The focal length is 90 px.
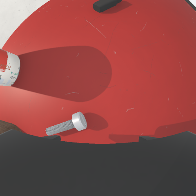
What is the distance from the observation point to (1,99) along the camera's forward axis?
139 mm

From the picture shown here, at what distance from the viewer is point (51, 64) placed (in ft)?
0.410

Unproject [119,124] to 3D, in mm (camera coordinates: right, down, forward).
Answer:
(30, 36, 121)

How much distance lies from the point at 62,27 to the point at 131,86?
6.02 inches

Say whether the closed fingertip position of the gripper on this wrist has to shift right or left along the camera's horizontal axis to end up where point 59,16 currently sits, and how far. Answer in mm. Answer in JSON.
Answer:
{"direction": "left", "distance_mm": 77}

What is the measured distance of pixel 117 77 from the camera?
0.389 ft

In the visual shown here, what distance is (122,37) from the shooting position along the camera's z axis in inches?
4.54

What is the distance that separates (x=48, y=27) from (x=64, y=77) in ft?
0.372

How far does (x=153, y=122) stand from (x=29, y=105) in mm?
200

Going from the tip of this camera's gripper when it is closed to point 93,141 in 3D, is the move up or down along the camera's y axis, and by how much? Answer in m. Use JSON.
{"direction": "down", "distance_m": 0.021}

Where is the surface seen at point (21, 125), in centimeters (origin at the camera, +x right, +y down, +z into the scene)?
(-15.0, 5.3, 13.5)

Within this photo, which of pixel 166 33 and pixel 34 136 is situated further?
pixel 166 33

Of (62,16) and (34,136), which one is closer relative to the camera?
(34,136)

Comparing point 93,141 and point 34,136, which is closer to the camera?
point 34,136

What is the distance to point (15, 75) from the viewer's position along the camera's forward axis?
0.395 ft

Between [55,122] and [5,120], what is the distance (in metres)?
0.158

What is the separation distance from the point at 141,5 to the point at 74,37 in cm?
16.0

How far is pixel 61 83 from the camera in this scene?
0.409 feet

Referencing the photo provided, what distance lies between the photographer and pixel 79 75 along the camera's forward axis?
12.2 centimetres

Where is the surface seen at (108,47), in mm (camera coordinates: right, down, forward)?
(14, -71, 118)

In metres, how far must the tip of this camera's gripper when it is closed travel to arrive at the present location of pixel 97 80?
0.074

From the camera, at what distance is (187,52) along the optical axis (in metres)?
0.105

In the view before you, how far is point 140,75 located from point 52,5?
248 mm

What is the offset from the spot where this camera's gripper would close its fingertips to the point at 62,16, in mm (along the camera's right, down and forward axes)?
(-72, -197, 35)

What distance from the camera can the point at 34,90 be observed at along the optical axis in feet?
0.423
